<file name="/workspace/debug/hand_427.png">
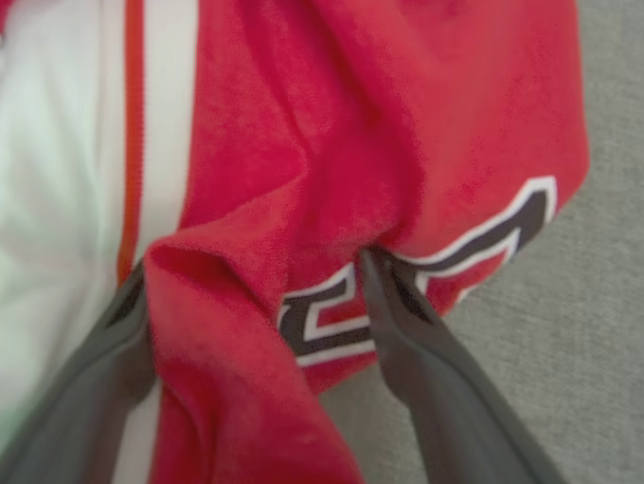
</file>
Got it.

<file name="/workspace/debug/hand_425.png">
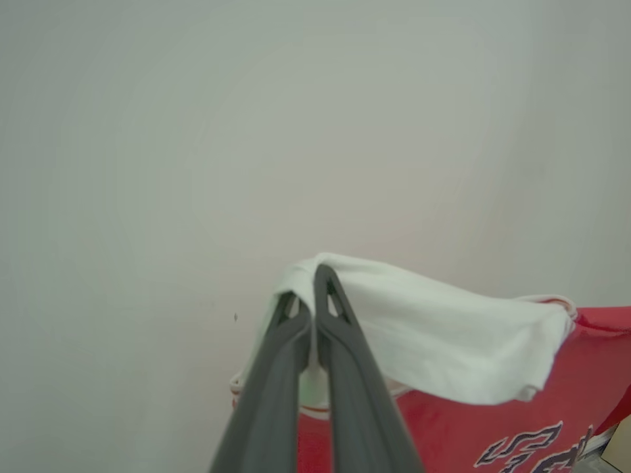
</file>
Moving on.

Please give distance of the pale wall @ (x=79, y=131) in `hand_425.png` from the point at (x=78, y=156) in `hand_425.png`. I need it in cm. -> 1.9
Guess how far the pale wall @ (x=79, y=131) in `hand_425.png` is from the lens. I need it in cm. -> 24.8
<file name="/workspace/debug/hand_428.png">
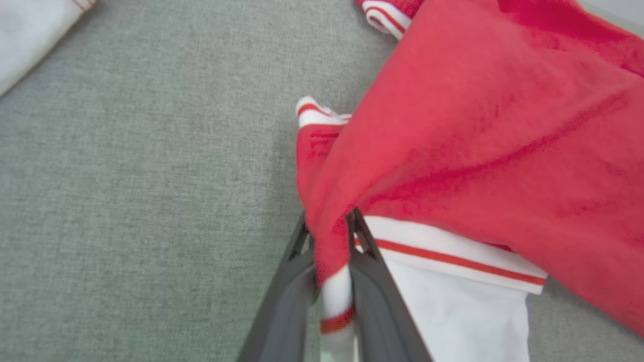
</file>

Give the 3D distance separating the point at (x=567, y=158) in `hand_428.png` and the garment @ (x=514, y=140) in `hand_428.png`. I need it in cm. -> 4.3
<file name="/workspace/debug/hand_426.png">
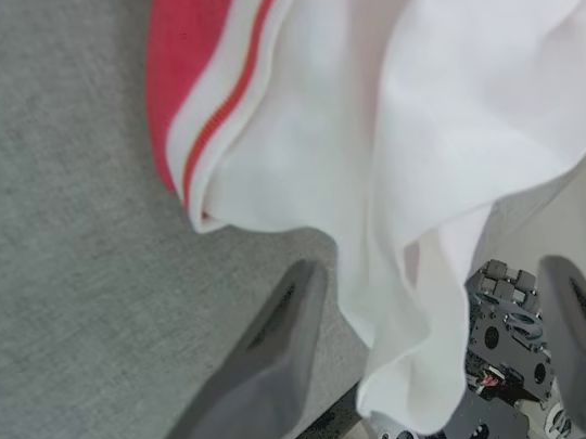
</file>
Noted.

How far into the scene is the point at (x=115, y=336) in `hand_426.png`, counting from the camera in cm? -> 14.8
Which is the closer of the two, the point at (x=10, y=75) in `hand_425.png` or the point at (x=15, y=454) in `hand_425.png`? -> point at (x=10, y=75) in `hand_425.png`
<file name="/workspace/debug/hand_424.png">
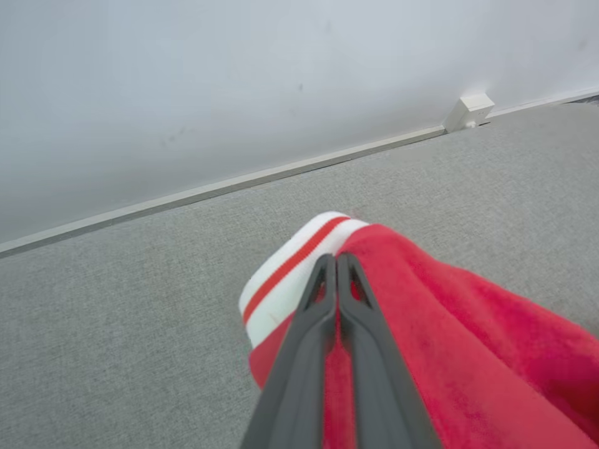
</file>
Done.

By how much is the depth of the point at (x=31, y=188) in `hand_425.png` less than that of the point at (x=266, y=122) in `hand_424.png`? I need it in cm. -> 24.7
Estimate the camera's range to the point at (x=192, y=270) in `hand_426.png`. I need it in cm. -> 15.9
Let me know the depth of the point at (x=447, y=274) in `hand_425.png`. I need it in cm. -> 43.8
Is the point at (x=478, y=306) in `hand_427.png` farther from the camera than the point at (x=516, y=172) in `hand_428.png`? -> Nope
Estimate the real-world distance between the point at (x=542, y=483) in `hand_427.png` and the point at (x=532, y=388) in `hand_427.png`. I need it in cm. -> 5.8
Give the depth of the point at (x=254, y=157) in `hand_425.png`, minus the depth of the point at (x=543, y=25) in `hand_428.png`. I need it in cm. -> 8.2
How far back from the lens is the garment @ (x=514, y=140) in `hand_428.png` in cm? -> 14.9
